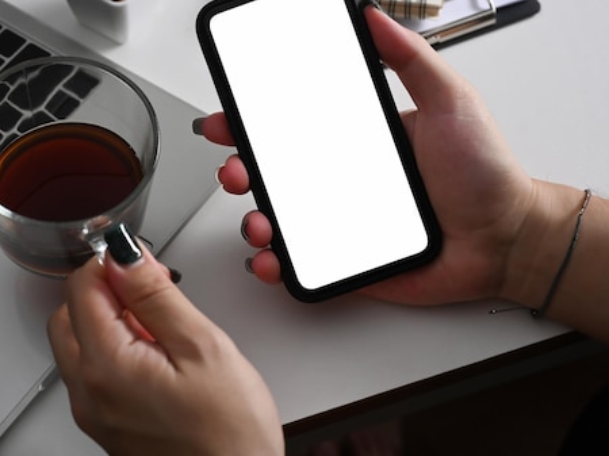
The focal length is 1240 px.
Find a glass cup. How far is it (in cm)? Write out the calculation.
Position in the image: (60, 160)
Edge pixels: (41, 274), (76, 57)
Apparent span = sqrt((76 - 41)**2 + (274 - 57)**2) = 220 px
Physical span ~ 10.2 cm
Distance from the camera = focal length * physical span / apparent span = 1240 * 10.2 / 220 = 57.5 cm
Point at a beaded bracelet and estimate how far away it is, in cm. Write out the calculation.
Position in the image: (565, 260)
Edge pixels: (540, 315), (590, 190)
Apparent span = sqrt((590 - 540)**2 + (315 - 190)**2) = 135 px
Physical span ~ 6.3 cm
Distance from the camera = focal length * physical span / apparent span = 1240 * 6.3 / 135 = 57.9 cm
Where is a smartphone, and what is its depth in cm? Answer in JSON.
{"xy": [320, 131], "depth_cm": 58.1}
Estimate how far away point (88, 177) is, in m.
0.58
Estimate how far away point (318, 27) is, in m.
0.58
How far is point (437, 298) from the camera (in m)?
0.58
